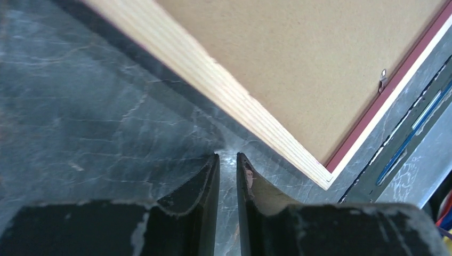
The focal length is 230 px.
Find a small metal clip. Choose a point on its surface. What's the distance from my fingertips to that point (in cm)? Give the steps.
Where the fingertips would meet: at (226, 157), depth: about 14.9 cm
Small metal clip: at (383, 79), depth: about 21.3 cm
Forward = object depth - fingertip depth = 21.3 - 14.9 = 6.4 cm
Right of the fingertips: about 14.5 cm
Down from the fingertips: about -6.4 cm
Distance = sqrt(forward^2 + right^2 + down^2) = sqrt(6.4^2 + 14.5^2 + (-6.4)^2) = 17.1 cm
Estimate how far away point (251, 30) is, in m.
0.12
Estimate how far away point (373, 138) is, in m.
0.28
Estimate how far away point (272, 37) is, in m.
0.12
